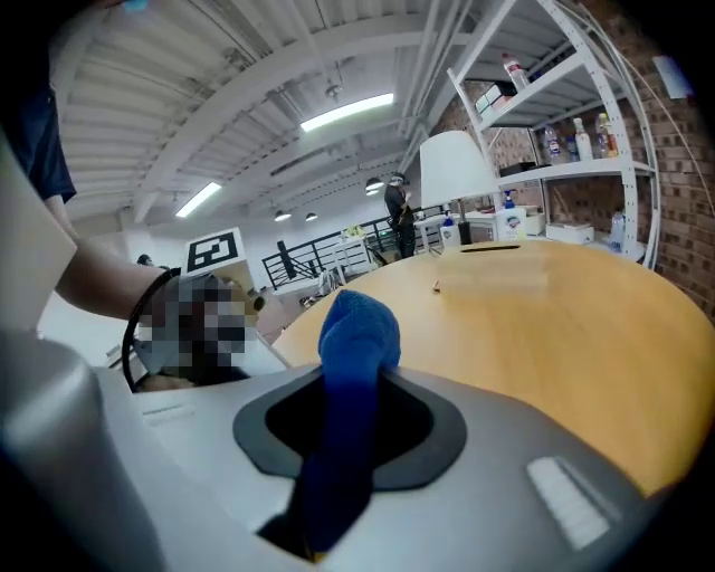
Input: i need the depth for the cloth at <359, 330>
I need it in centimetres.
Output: I'd say 8.4 cm.
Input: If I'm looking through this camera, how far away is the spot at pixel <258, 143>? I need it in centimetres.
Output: Close to 208.1 cm.
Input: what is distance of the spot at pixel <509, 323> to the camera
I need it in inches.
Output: Looks like 8.1 in.
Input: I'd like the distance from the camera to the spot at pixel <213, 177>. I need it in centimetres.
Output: Its depth is about 230.5 cm.
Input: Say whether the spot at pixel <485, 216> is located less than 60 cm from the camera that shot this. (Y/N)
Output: N
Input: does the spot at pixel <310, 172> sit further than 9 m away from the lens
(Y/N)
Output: N
